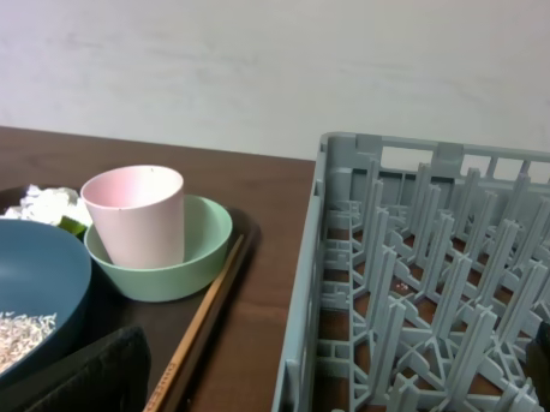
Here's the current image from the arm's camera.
For the fingertips, which is closer: the green bowl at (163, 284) or the cup?
The green bowl
Is the brown serving tray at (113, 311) left or right of the robot hand?
Left
How far forward along the tool axis does the brown serving tray sit relative to the gripper's fingertips?
176 mm
